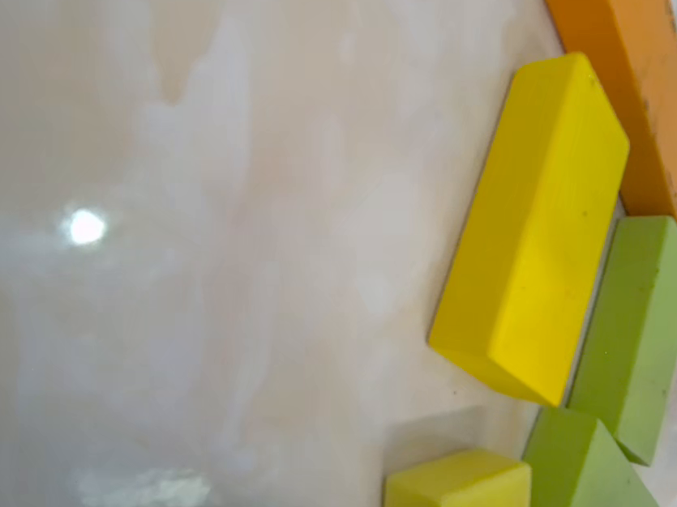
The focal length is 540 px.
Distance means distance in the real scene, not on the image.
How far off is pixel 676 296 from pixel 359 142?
0.112m

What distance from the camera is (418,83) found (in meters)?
0.097

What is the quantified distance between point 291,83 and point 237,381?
4.0 cm

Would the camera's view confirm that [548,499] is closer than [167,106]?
No

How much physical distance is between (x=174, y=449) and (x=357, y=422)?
31mm

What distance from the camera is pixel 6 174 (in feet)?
0.193

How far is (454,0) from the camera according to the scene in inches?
4.07

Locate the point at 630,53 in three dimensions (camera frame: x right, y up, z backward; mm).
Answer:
(65, 41, -122)

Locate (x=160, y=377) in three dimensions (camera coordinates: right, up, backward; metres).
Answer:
(-0.022, -0.015, -0.068)

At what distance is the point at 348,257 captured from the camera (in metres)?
0.088

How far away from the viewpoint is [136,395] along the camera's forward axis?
67mm

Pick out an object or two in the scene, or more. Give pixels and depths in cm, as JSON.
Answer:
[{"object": "orange block", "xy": [629, 55], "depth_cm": 12.2}, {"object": "short green block", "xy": [591, 501], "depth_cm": 11.7}, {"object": "longer green block", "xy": [636, 335], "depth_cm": 13.4}, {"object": "big bright yellow block", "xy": [531, 224], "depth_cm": 9.6}]

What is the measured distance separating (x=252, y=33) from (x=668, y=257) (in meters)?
0.123

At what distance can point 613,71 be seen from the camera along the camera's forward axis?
0.126 meters

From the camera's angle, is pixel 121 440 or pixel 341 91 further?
pixel 341 91

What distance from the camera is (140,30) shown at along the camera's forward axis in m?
0.067

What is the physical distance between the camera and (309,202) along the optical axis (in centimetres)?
8.3

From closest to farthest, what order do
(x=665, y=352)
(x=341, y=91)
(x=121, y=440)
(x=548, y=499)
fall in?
(x=121, y=440) < (x=341, y=91) < (x=548, y=499) < (x=665, y=352)
